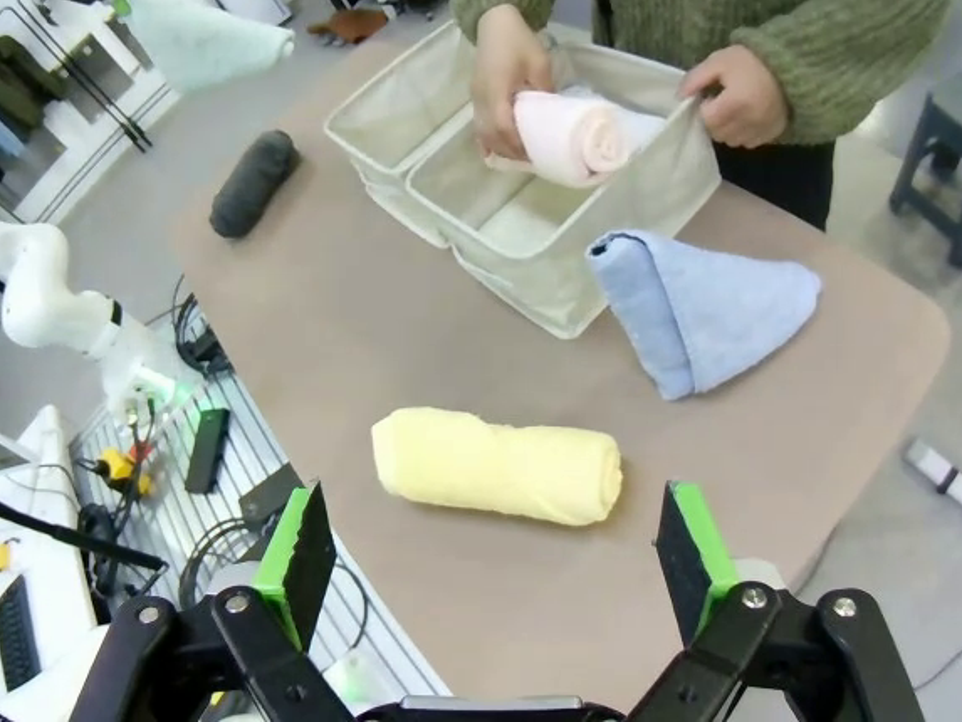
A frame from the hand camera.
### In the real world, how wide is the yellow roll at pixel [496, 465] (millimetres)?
That'd be about 79 millimetres.

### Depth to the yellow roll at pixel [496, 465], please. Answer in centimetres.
51.8 centimetres.

